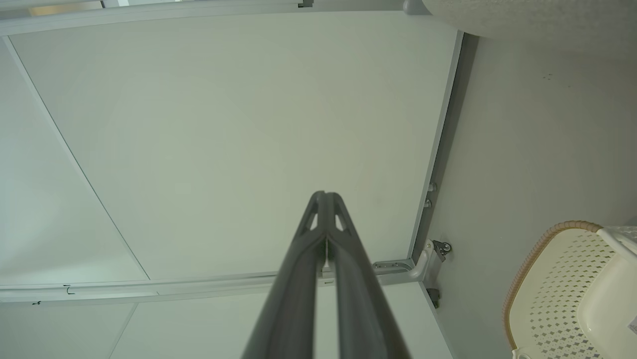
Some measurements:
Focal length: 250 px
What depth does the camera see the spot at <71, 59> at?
Its depth is about 613 millimetres.
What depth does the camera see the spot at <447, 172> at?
Its depth is about 875 millimetres.
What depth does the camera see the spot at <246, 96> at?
Its depth is about 696 millimetres.
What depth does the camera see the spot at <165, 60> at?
Its depth is about 634 millimetres.
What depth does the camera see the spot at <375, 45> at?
Its depth is about 649 millimetres.
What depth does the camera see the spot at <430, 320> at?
Its depth is about 845 millimetres.
